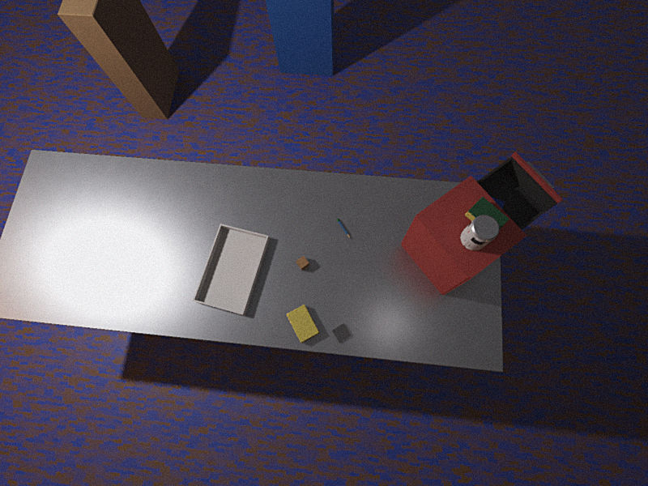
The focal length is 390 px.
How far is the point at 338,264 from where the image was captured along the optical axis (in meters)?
1.47

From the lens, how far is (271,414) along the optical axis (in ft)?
6.68

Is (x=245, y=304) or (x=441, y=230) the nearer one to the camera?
(x=441, y=230)

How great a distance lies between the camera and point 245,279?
1465 millimetres

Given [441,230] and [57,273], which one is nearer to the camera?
[441,230]

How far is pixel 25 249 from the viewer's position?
1537 mm

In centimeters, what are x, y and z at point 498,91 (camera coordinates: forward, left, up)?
(252.9, -112.9, 97.7)

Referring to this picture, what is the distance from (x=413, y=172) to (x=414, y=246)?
3.758ft

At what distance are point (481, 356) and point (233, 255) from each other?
967 mm

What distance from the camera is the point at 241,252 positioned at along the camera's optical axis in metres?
1.50

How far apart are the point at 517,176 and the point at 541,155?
134.3cm

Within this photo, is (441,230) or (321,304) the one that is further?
(321,304)

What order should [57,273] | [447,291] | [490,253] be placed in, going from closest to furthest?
[490,253]
[447,291]
[57,273]

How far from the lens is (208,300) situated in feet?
4.75

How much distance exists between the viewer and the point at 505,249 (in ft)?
3.76

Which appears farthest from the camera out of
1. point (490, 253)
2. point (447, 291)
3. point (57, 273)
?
point (57, 273)

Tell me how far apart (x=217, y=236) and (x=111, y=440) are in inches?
54.05

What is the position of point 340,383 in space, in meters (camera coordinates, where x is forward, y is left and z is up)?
(2.065, -0.088, -0.742)

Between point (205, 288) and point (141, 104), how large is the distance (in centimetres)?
157.1

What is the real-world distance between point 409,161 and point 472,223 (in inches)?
56.24

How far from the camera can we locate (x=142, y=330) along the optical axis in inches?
56.28

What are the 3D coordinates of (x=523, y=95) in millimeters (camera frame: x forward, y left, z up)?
(2513, -1283, 945)

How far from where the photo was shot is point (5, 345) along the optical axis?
219.0 centimetres
